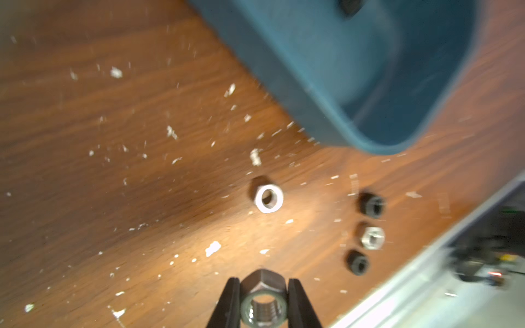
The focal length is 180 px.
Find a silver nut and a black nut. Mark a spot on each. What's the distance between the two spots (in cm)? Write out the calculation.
Silver nut: pixel (372, 239), depth ≈ 21.0 cm
Black nut: pixel (358, 262), depth ≈ 20.4 cm
Difference in the image plane ≈ 2.9 cm
Depth difference = 21.0 - 20.4 = 0.6 cm
Total distance = √(difference in the image plane² + depth difference²) = √(2.9² + 0.6²) = 3.0 cm
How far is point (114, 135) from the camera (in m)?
0.133
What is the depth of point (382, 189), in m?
0.221
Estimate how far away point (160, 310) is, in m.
0.151
